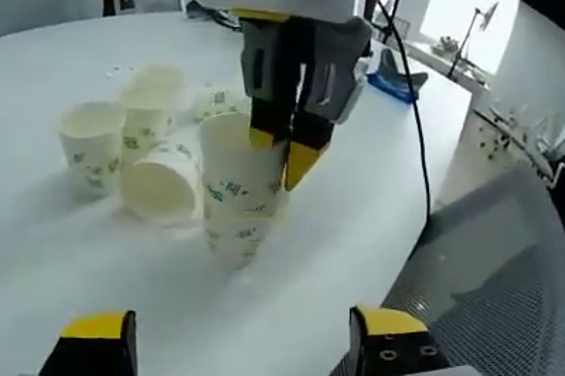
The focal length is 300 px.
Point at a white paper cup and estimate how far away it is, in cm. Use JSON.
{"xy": [241, 174], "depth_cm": 20.0}
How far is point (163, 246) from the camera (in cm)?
27.2
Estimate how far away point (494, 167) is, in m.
2.46
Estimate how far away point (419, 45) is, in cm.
296.2
